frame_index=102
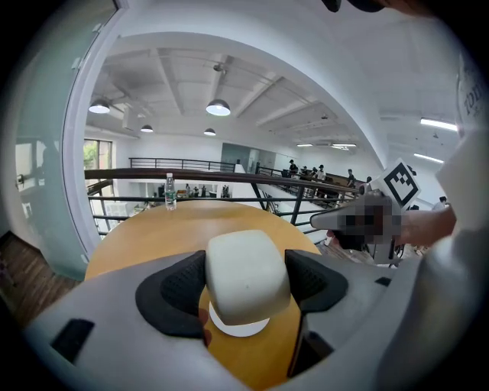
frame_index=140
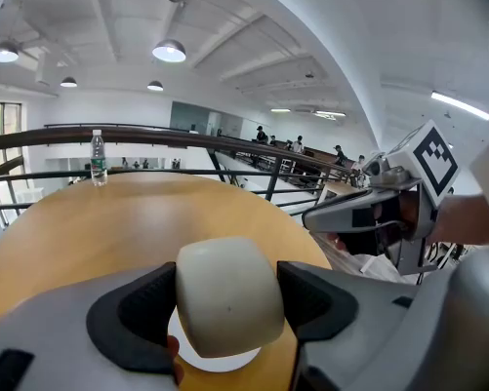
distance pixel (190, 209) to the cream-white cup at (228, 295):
0.4 m.
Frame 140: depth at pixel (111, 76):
3.1 m.
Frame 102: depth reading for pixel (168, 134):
5.1 m.
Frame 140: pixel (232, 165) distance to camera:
5.5 m.
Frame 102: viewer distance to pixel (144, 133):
4.5 m.
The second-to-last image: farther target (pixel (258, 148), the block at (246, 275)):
Pixel (258, 148).
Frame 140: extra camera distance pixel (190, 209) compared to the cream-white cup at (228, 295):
0.4 m.
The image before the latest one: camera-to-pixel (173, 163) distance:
5.6 m.
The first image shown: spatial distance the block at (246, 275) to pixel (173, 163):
7.0 m.
